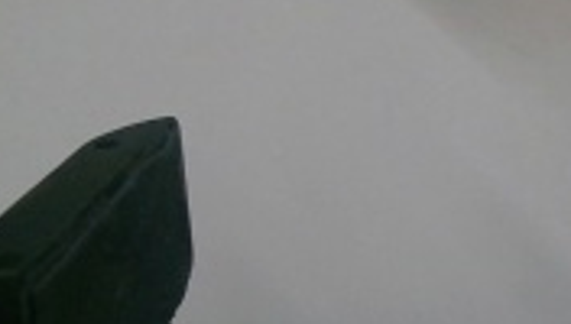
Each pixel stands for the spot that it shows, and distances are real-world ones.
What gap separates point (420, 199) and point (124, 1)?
0.12m

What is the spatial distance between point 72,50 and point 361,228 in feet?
0.34

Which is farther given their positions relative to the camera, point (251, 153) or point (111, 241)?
point (251, 153)

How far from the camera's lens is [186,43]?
228 mm

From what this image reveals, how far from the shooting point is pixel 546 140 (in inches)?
8.24

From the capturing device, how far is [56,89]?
0.697 feet

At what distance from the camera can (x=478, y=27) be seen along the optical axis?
0.796 feet

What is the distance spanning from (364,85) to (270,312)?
8.2cm

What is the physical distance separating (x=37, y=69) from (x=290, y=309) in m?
0.10

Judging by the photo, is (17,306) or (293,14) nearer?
(17,306)

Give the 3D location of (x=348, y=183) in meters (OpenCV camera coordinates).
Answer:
(0.018, 0.006, 0.196)

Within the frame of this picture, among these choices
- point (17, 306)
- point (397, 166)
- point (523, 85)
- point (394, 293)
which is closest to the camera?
point (17, 306)

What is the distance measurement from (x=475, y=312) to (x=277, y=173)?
64mm

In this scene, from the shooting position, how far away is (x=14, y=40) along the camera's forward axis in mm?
224

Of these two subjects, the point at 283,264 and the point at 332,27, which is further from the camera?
the point at 332,27

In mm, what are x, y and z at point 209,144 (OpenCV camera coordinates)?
(-20, -5, 203)

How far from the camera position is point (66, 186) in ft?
0.27

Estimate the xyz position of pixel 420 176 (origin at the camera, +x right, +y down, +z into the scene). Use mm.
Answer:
(39, 4, 198)

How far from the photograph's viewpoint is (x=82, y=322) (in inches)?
2.92

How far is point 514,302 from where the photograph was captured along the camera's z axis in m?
0.17

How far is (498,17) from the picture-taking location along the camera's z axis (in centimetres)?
24.7

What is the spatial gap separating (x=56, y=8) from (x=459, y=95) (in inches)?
5.12

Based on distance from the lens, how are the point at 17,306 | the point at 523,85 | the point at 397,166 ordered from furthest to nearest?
the point at 523,85 → the point at 397,166 → the point at 17,306
